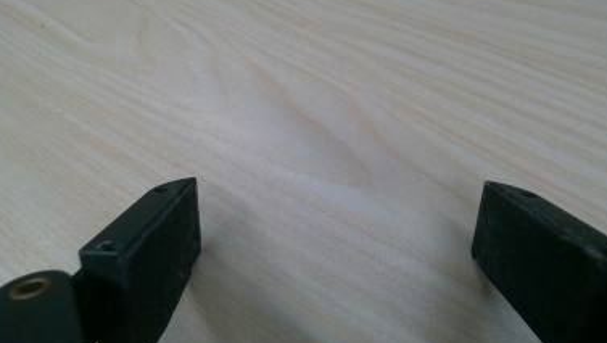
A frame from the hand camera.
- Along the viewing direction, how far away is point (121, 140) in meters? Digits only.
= 0.121
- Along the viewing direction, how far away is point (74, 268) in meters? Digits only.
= 0.099
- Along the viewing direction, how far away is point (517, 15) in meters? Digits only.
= 0.153
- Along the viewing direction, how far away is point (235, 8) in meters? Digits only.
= 0.154
